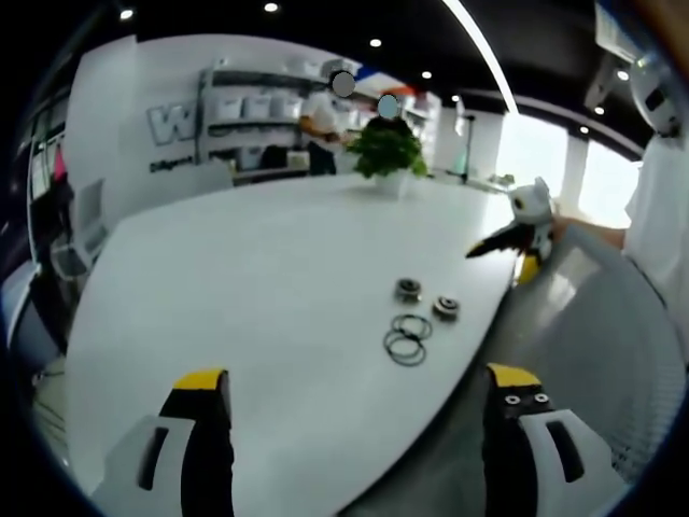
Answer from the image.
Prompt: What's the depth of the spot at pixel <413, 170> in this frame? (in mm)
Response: 919 mm

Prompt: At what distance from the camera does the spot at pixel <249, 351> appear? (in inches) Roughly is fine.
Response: 9 in

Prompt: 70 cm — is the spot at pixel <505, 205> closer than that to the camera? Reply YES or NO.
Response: NO

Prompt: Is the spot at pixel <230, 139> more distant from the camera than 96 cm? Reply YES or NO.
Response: YES

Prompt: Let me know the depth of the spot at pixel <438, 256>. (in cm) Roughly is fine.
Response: 46 cm

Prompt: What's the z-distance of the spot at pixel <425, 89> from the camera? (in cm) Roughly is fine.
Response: 351 cm

